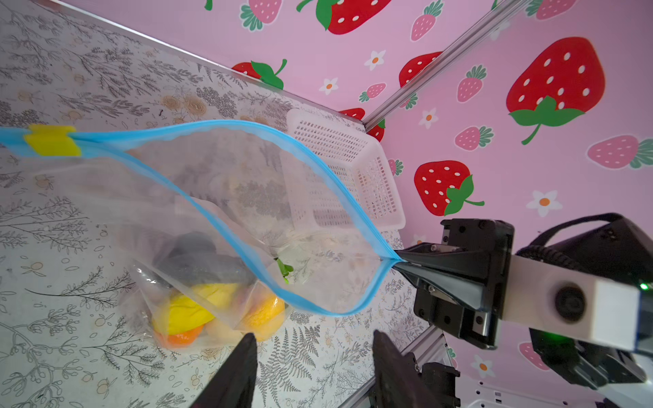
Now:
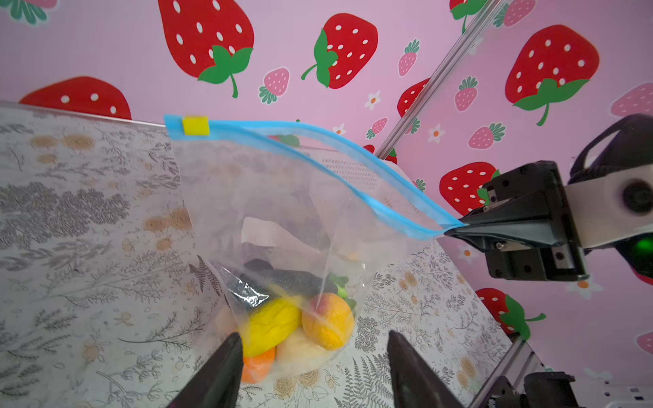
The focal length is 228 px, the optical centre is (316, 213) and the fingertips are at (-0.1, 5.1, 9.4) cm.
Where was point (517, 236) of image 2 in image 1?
[448, 290]
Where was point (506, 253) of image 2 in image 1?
[435, 298]
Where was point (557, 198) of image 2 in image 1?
[500, 265]
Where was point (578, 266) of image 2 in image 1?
[490, 336]
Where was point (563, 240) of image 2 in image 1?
[488, 308]
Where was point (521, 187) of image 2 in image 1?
[473, 241]
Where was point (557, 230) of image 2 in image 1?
[487, 296]
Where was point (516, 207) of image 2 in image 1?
[459, 261]
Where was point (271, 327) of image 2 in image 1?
[197, 310]
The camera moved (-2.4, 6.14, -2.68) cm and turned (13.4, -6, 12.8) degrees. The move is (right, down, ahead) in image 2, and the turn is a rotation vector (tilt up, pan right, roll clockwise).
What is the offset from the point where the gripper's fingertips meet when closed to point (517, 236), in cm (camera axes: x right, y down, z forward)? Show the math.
Match in image 1: (448, 290)
Lens distortion: small
With the camera's turn undone = (448, 290) rotated by (-13.4, 6, -12.8) degrees = (522, 322)
Parallax in y = 322 − 236 = 86 px
Pixels from centre = 322 − 213 = 109 px
Depth = (focal length × move down − pixels from centre × move ahead) / parallax = (228 × 6.14 − 109 × (-2.68)) / 86 = (1399.92 − (-292.12)) / 86 = 1692.04 / 86 = 19.7 cm
Right of the camera ≈ 17.4 cm
Down from the camera ≈ 1.8 cm
Offset = (right, down, depth) − fingertips = (17.4, 1.8, 19.7) − (-0.1, 5.1, 9.4) = (17.5, -3.3, 10.3) cm
Would closing now pinch that exact spot? no
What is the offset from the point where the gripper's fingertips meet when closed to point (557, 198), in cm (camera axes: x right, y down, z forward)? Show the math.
Match in image 1: (500, 265)
Lens distortion: small
With the camera's turn undone = (500, 265) rotated by (-13.4, 6, -12.8) degrees = (573, 279)
Parallax in y = 279 − 198 = 81 px
Pixels from centre = 279 − 213 = 66 px
Depth = (focal length × move down − pixels from centre × move ahead) / parallax = (228 × 6.14 − 66 × (-2.68)) / 81 = (1399.92 − (-176.88)) / 81 = 1576.8 / 81 = 19.5 cm
Right of the camera = (x − centre x) × depth / focal length = (557 − 316) × 19.5 / 228 = 20.6 cm
Down from the camera = (y − centre y) × depth / focal length = (198 − 213) × 19.5 / 228 = -1.3 cm
Offset = (right, down, depth) − fingertips = (20.6, -1.3, 19.5) − (-0.1, 5.1, 9.4) = (20.7, -6.4, 10.1) cm
Would closing now pinch that exact spot? no
